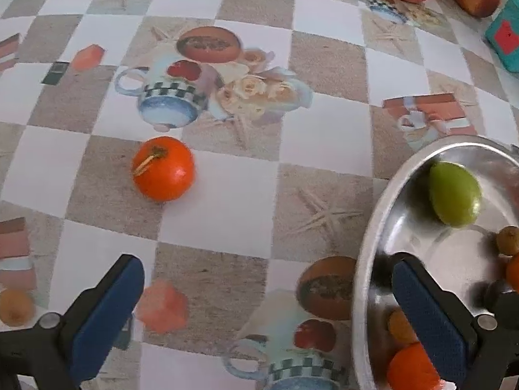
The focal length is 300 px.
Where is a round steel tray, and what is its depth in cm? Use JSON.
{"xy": [461, 258], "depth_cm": 18.6}
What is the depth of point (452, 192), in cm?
16.9
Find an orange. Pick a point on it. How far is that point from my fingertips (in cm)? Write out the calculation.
Where the fingertips would meet: at (264, 247), depth ≈ 13.1 cm
Orange: at (163, 166), depth ≈ 15.2 cm
Ahead = object depth - fingertip depth = 15.2 - 13.1 = 2.1 cm
Right of the fingertips ≈ -5.4 cm
Down from the fingertips ≈ -3.6 cm
Distance = √(ahead² + right² + down²) = √(2.1² + (-5.4)² + (-3.6)²) = 6.8 cm
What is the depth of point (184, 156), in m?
0.162
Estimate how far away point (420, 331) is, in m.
0.080
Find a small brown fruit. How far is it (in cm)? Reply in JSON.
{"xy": [510, 240], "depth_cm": 17.5}
